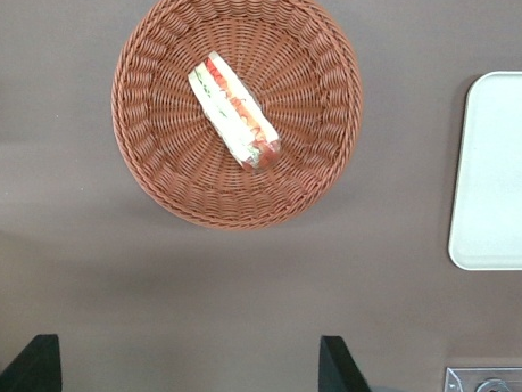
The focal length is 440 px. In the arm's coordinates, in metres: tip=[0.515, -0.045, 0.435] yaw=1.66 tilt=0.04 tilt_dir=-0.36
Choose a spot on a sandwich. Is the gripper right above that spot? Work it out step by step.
Sandwich: at (235, 114)
Going straight down, the gripper lands at: (220, 176)
Gap right in the image ≈ 0.020 m
Gap up in the image ≈ 0.080 m
Image right, in the arm's axes = (cos(yaw), sin(yaw)) = (cos(1.66), sin(1.66)) = (-0.089, 0.996)
Image up, in the arm's axes = (-sin(yaw), cos(yaw)) = (-0.996, -0.089)
Move = gap right × image right + gap up × image up = 0.020 × (-0.089, 0.996) + 0.080 × (-0.996, -0.089) = (-0.081, 0.013) m
Goal = tip + move = (0.515, -0.045) + (-0.081, 0.013) = (0.434, -0.032) m
Length of the move = √((-0.081)² + 0.013²) = 0.082 m
Lined up (within 0.02 m)? 0.082 ≥ 0.02, so no
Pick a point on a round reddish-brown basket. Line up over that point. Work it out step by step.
Round reddish-brown basket: at (162, 155)
Going straight down, the gripper lands at: (220, 176)
Gap right in the image ≈ -0.075 m
Gap up in the image ≈ 0.028 m
Image right, in the arm's axes = (cos(yaw), sin(yaw)) = (cos(1.66), sin(1.66)) = (-0.089, 0.996)
Image up, in the arm's axes = (-sin(yaw), cos(yaw)) = (-0.996, -0.089)
Move = gap right × image right + gap up × image up = -0.075 × (-0.089, 0.996) + 0.028 × (-0.996, -0.089) = (-0.021, -0.077) m
Goal = tip + move = (0.515, -0.045) + (-0.021, -0.077) = (0.494, -0.122) m
Length of the move = √((-0.021)² + (-0.077)²) = 0.080 m
Already lined up (within 0.02 m)? 0.080 ≥ 0.02, so no
